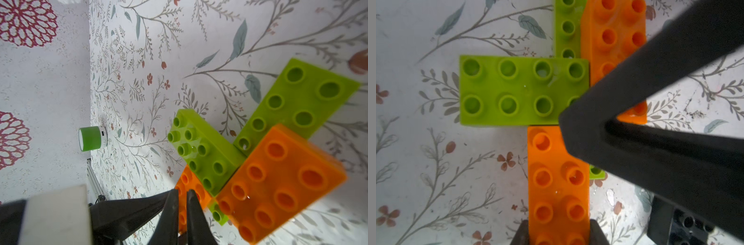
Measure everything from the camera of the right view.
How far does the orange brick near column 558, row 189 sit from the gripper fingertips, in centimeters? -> approx 3.2 cm
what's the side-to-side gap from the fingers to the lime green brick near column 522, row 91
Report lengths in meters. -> Should be 0.019 m left.
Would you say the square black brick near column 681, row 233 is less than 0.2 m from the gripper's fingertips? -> yep
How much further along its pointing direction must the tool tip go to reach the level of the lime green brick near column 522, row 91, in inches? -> Around 0.6 in to go.
